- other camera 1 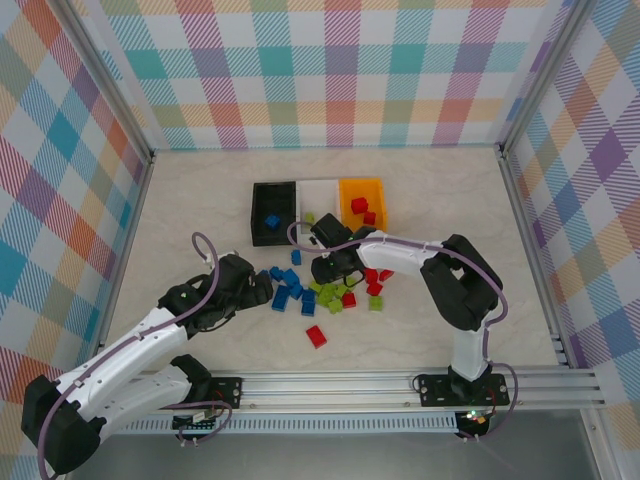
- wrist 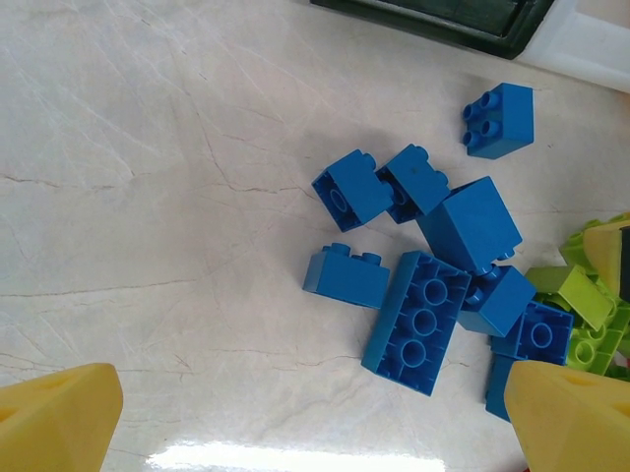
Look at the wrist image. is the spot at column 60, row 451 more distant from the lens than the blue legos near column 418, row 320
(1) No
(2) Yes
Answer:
(1) No
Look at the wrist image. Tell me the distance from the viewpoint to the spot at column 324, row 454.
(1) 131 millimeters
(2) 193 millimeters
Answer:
(2) 193 millimeters
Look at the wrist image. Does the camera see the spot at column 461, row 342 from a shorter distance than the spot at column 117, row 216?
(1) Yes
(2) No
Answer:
(2) No
